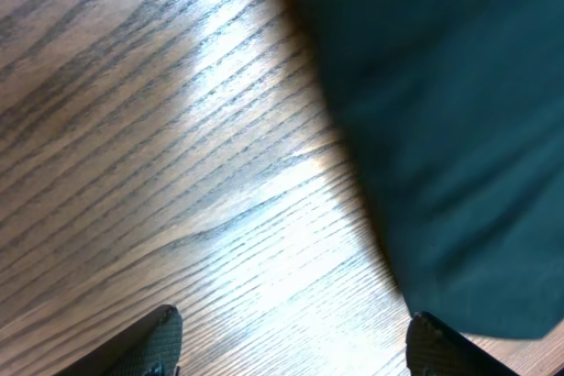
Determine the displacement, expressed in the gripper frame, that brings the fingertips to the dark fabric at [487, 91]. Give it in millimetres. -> Right by 100 mm / up by 41 mm / forward by 120 mm.
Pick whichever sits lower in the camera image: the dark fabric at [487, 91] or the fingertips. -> The fingertips.
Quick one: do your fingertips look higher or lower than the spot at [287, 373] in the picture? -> Higher.
